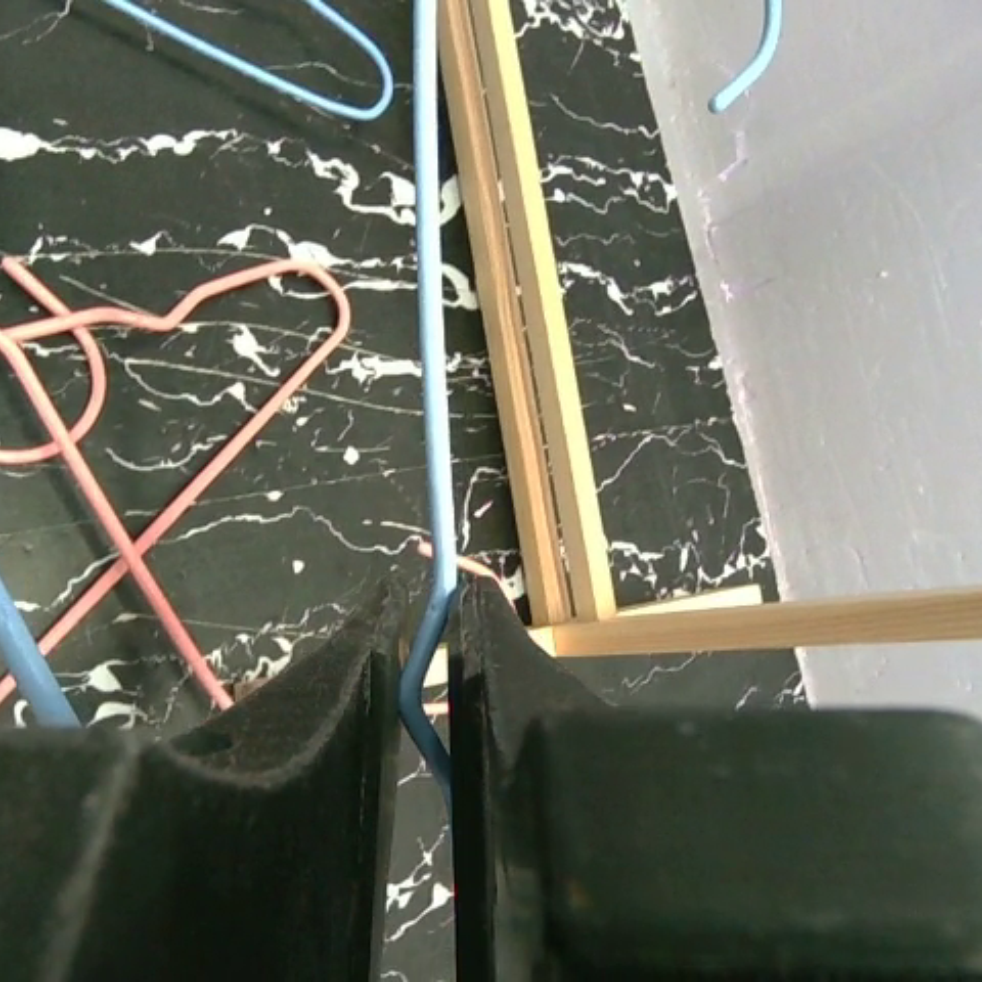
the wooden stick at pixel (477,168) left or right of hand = right
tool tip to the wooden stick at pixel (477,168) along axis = 26cm
